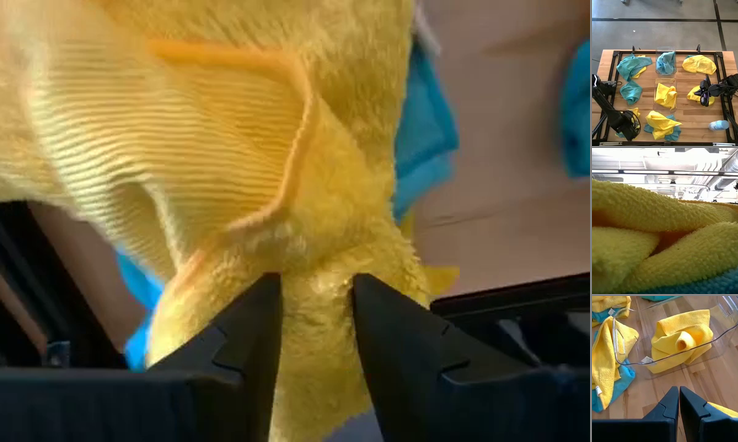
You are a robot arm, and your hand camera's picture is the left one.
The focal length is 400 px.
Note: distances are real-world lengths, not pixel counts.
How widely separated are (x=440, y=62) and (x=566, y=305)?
14.8cm

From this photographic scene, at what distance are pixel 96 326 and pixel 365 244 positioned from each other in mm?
213

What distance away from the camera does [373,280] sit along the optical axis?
0.097 m

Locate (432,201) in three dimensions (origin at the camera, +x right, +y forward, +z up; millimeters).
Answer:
(67, 193, 9)

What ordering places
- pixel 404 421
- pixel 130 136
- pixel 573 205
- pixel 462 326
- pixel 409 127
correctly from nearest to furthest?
pixel 404 421 < pixel 130 136 < pixel 409 127 < pixel 573 205 < pixel 462 326

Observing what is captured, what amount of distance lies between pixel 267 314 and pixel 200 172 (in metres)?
0.039

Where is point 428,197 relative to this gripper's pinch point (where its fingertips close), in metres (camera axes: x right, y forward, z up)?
(0.056, 0.083, 0.032)

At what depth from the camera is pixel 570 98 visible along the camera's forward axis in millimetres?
163

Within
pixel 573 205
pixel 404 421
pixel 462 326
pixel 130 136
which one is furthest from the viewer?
pixel 462 326

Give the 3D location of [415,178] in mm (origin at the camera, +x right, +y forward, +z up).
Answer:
(45, 152, 16)

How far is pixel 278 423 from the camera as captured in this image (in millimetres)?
105

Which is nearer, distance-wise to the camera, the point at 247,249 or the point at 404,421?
the point at 404,421

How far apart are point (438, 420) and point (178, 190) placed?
7.2 centimetres

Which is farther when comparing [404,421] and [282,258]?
[282,258]

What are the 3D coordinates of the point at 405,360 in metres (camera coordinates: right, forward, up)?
(0.020, 0.070, -0.025)

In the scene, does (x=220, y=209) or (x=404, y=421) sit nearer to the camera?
(x=404, y=421)

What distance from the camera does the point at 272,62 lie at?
0.356 feet

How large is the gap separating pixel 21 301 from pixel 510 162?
27.6 cm

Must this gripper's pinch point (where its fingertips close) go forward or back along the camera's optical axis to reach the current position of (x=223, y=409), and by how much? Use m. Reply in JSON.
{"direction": "back", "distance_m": 0.069}

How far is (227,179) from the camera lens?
9.8 cm

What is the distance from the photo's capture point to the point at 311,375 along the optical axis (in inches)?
3.95

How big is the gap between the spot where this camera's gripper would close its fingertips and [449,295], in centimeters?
13.6

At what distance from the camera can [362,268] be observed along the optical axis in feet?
0.335

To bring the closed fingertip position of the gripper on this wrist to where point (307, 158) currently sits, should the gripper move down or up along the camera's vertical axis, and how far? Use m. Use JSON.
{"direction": "up", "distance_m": 0.036}

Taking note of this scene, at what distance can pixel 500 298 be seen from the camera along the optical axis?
0.217m

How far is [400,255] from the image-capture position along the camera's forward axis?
10.7cm

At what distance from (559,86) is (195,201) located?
0.158 m
